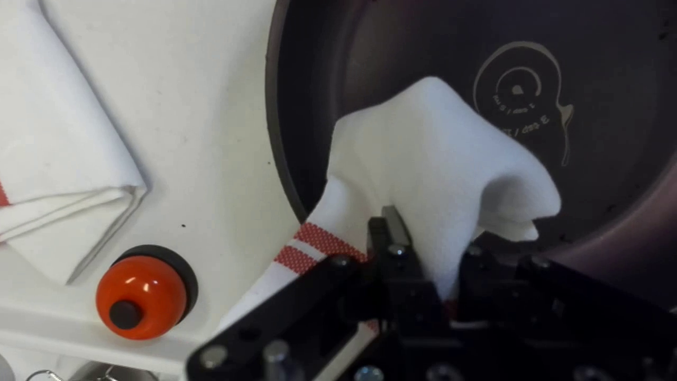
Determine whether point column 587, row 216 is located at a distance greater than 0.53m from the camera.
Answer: no
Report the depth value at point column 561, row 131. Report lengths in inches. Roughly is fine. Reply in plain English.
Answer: Measured from the camera, point column 561, row 131 is 10in away.
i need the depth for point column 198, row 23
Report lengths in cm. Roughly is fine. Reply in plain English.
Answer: The distance between the lens and point column 198, row 23 is 26cm.
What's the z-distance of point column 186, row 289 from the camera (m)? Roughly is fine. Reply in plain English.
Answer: The z-distance from the camera to point column 186, row 289 is 0.30m.
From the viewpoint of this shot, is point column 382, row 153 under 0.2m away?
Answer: yes
